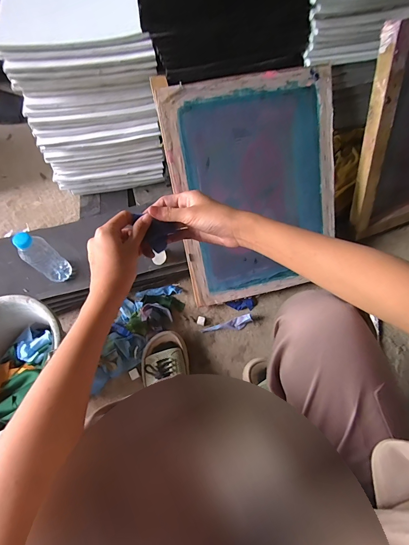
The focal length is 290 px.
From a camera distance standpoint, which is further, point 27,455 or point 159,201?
point 159,201

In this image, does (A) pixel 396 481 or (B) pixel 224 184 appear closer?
(A) pixel 396 481

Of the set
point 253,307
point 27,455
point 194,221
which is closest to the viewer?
point 27,455

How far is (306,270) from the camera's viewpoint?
0.317 meters

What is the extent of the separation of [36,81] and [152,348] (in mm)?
604

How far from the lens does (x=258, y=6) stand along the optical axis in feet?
1.874

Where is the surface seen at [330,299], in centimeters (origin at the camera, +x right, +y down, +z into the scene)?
(13.9, 3.0, 32.2)

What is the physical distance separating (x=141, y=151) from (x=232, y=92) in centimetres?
28.3

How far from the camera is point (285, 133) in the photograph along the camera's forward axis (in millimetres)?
620

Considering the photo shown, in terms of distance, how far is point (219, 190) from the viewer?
2.050 feet

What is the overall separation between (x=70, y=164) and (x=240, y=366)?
0.654 meters

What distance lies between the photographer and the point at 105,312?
28.4 centimetres

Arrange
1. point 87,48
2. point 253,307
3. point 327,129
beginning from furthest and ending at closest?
1. point 253,307
2. point 327,129
3. point 87,48

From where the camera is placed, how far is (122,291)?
12.14 inches

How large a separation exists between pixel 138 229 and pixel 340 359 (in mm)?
264

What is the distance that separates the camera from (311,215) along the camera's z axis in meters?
0.664

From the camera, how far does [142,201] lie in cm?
86.8

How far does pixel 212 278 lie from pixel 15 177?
735 mm

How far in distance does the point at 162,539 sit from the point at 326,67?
80.3cm

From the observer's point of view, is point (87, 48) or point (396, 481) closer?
point (396, 481)

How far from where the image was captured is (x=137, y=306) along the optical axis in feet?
2.389

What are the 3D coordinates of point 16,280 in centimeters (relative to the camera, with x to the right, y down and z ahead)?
(-45.3, 1.9, 70.0)

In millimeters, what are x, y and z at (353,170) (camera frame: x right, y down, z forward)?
(372, -256, 727)
